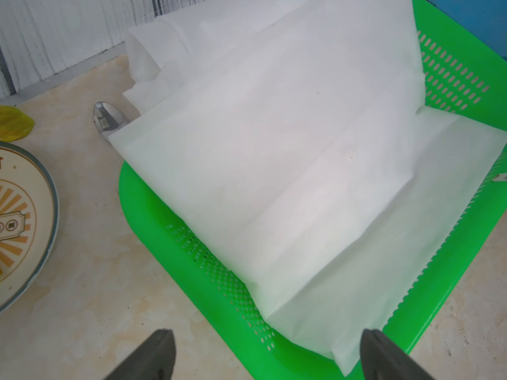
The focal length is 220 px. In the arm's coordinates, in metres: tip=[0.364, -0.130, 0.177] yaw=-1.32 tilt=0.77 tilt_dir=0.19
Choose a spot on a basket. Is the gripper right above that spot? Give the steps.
Basket: at (158, 232)
Where the gripper would land: (254, 311)
Offset right in the image ≈ -0.074 m
Offset up in the image ≈ 0.054 m
Image right, in the arm's axes = (cos(yaw), sin(yaw)) = (cos(-1.32), sin(-1.32)) = (0.248, -0.969)
Image up, in the arm's axes = (-sin(yaw), cos(yaw)) = (0.969, 0.248)
Move = offset right × image right + offset up × image up = -0.074 × (0.248, -0.969) + 0.054 × (0.969, 0.248) = (0.034, 0.085) m
Target = tip + move = (0.364, -0.130) + (0.034, 0.085) = (0.398, -0.045) m
Distance to move = √(0.034² + 0.085²) = 0.092 m
Lined up (within 0.02 m)? 0.092 ≥ 0.02, so no
